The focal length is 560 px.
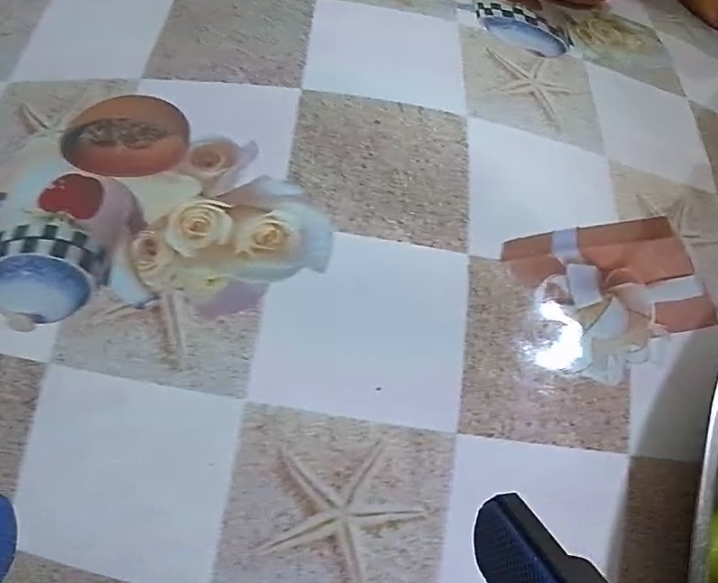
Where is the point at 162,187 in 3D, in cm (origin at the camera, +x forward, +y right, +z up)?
(18.9, -7.0, 3.9)

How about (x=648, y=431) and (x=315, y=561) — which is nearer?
(x=315, y=561)

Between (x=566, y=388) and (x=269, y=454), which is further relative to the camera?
(x=566, y=388)

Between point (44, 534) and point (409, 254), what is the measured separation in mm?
150

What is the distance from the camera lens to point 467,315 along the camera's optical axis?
0.607 feet

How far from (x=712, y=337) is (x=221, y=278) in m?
0.197

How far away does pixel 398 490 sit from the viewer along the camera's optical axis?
0.525 ft

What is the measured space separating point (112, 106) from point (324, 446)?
0.512 feet

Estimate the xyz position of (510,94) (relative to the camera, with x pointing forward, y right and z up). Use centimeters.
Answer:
(22.8, 6.9, 8.6)

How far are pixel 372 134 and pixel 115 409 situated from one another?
0.136 m

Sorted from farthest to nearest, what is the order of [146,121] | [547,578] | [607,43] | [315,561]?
[607,43] > [146,121] > [315,561] > [547,578]

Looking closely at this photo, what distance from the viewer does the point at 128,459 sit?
0.151 metres

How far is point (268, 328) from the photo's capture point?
17.4cm

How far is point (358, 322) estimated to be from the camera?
17.9 cm

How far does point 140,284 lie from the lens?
0.571ft

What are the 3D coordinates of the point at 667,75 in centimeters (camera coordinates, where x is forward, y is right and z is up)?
(26.0, 17.8, 12.0)

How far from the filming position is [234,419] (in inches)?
6.35

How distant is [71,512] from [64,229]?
0.099 meters

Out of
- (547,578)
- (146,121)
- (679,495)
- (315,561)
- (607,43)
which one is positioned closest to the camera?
(547,578)

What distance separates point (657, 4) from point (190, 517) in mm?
395

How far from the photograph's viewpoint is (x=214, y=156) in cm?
19.7

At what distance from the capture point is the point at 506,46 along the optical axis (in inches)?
9.50

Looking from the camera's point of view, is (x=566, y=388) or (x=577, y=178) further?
(x=577, y=178)
